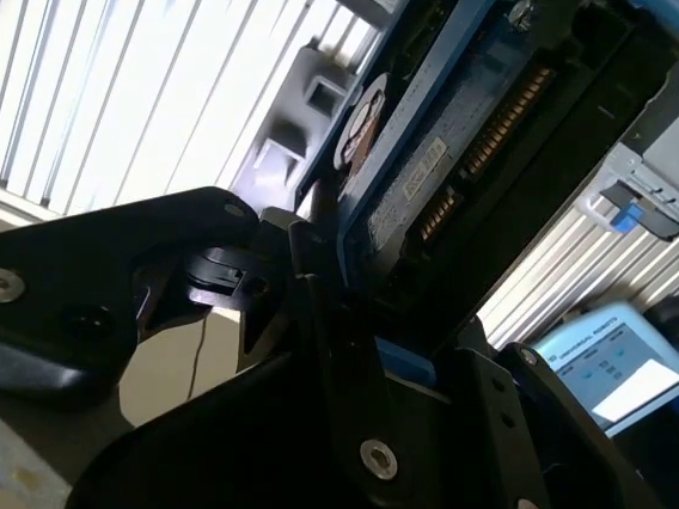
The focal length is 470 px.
How much larger is the depth of point (545, 353) than that of point (167, 151), in inches? Answer in a sentence.
=> Relative to the camera, point (545, 353) is deeper than point (167, 151) by 3.7 inches.
Camera distance of point (577, 55), in inches? Answer in a sentence.
=> The z-distance from the camera to point (577, 55) is 3.2 inches.
Give the depth of point (331, 241) relative to the camera. I need it in inches. Answer in a sentence.
=> The camera is separated from point (331, 241) by 4.6 inches.
Measure point (167, 151) to point (545, 353), straight line. I need it in inches. Answer in a sentence.
=> The segment joining point (167, 151) and point (545, 353) has a length of 18.8 inches.
Depth reading at point (670, 363), in inches? Answer in a sentence.
=> The camera sees point (670, 363) at a depth of 22.9 inches.
How distant is point (670, 363) from point (476, 384), in inches? Answer in a sentence.
=> As the crow flies, point (476, 384) to point (670, 363) is 25.1 inches.
What's the distance to point (213, 56) from the camera position, in inches? Answer in a sentence.
=> Point (213, 56) is at a depth of 16.4 inches.
